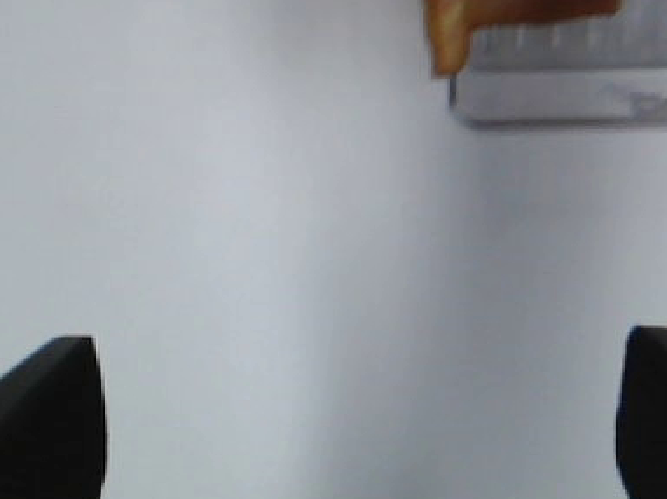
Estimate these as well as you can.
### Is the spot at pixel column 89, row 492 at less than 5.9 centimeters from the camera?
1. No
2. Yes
1.

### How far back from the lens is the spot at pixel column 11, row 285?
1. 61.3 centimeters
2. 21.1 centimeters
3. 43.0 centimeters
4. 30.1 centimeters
4.

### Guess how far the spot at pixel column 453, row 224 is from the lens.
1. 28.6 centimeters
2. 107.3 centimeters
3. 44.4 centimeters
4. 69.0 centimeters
1.

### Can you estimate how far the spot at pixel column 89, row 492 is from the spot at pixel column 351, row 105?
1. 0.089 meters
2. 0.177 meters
2.

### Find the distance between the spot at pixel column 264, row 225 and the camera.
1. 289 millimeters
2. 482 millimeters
1.

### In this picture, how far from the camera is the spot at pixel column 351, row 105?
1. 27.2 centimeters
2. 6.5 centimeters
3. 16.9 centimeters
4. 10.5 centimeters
1.

